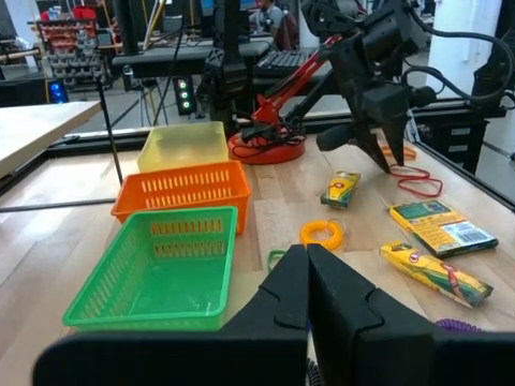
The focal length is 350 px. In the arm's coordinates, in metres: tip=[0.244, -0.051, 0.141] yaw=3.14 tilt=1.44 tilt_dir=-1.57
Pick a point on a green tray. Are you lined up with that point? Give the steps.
Green tray: at (157, 285)
Spot straight below the gripper: below the image
Offset right in the image ~ -0.138 m
Offset up in the image ~ 0.177 m
Image right, in the arm's axes = (cos(yaw), sin(yaw)) = (cos(3.14), sin(3.14)) = (-1.000, 0.002)
Image up, in the arm's axes = (-sin(yaw), cos(yaw)) = (-0.002, -1.000)
Move = offset right * image right + offset up * image up = -0.138 * (-1.000, 0.002) + 0.177 * (-0.002, -1.000) = (0.138, -0.177) m
New position = tip + move = (0.244, -0.051) + (0.138, -0.177) = (0.382, -0.228) m
Length of the move = sqrt(0.138**2 + (-0.177)**2) = 0.224 m
Lined up (within 0.02 m)? 0.224 >= 0.02, so no
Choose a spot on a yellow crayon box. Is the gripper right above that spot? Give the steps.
Yellow crayon box: at (424, 267)
Spot straight below the gripper: below the image
Offset right in the image ~ 0.117 m
Offset up in the image ~ 0.162 m
Image right, in the arm's axes = (cos(yaw), sin(yaw)) = (cos(3.14), sin(3.14)) = (-1.000, 0.002)
Image up, in the arm's axes = (-sin(yaw), cos(yaw)) = (-0.002, -1.000)
Move = offset right * image right + offset up * image up = 0.117 * (-1.000, 0.002) + 0.162 * (-0.002, -1.000) = (-0.117, -0.162) m
New position = tip + move = (0.244, -0.051) + (-0.117, -0.162) = (0.127, -0.213) m
Length of the move = sqrt((-0.117)**2 + (-0.162)**2) = 0.200 m
Lined up (within 0.02 m)? 0.200 >= 0.02, so no
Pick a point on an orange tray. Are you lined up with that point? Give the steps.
Orange tray: at (204, 186)
Spot straight below the gripper: below the image
Offset right in the image ~ -0.117 m
Offset up in the image ~ 0.343 m
Image right, in the arm's axes = (cos(yaw), sin(yaw)) = (cos(3.14), sin(3.14)) = (-1.000, 0.002)
Image up, in the arm's axes = (-sin(yaw), cos(yaw)) = (-0.002, -1.000)
Move = offset right * image right + offset up * image up = -0.117 * (-1.000, 0.002) + 0.343 * (-0.002, -1.000) = (0.116, -0.343) m
New position = tip + move = (0.244, -0.051) + (0.116, -0.343) = (0.360, -0.394) m
Length of the move = sqrt(0.116**2 + (-0.343)**2) = 0.362 m
Lined up (within 0.02 m)? 0.362 >= 0.02, so no
